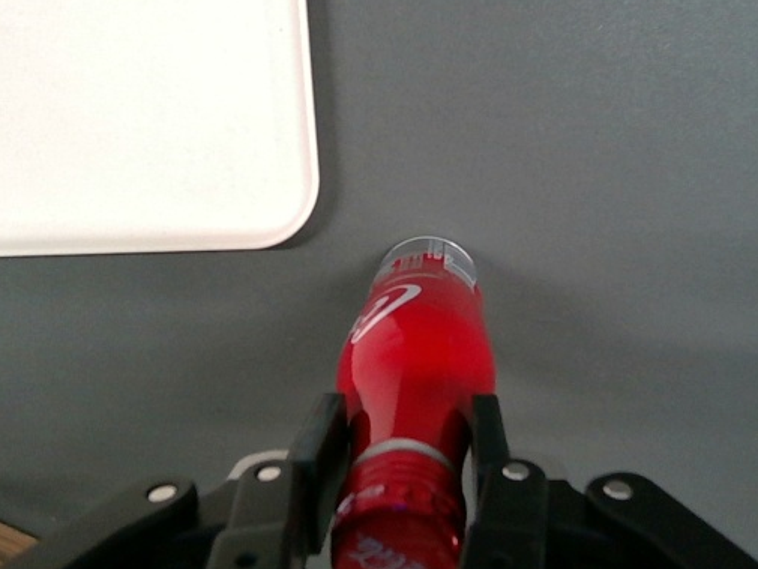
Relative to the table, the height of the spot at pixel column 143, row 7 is 0.00 m.
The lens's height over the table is 0.28 m.
